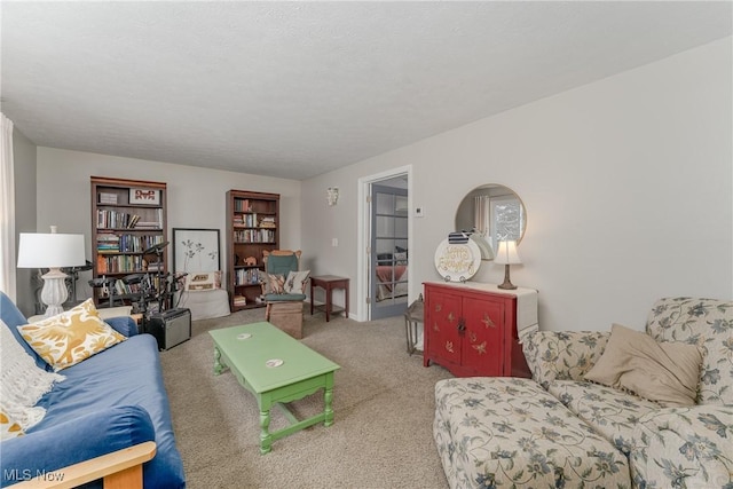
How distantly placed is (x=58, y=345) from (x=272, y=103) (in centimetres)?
217

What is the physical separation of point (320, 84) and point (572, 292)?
238cm

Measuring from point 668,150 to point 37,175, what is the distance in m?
6.09

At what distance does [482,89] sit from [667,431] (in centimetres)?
213

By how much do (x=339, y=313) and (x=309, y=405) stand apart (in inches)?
99.6

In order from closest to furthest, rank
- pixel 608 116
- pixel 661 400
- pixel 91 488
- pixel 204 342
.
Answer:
pixel 91 488 → pixel 661 400 → pixel 608 116 → pixel 204 342

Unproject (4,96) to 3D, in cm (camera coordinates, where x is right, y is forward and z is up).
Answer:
(-278, 227, 113)

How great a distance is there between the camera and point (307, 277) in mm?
4156

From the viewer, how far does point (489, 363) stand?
7.13 feet

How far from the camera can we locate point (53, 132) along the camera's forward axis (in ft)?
10.2

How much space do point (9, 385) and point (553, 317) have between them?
10.3 feet

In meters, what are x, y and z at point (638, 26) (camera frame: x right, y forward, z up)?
(1.40, 1.53, 1.12)

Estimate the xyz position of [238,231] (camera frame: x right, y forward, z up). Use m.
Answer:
(-2.12, 4.92, 0.21)

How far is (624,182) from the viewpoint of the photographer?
194 centimetres

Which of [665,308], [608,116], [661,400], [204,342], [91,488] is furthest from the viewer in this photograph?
[204,342]

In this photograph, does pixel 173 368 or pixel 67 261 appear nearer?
pixel 67 261

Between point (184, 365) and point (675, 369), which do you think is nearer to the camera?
point (675, 369)

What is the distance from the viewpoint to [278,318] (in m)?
3.49

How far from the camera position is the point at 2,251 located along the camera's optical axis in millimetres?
2359

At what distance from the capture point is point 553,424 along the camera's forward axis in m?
1.21

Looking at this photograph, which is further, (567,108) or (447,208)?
(447,208)

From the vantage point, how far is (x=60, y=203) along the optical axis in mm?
3742

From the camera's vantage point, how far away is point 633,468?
107cm
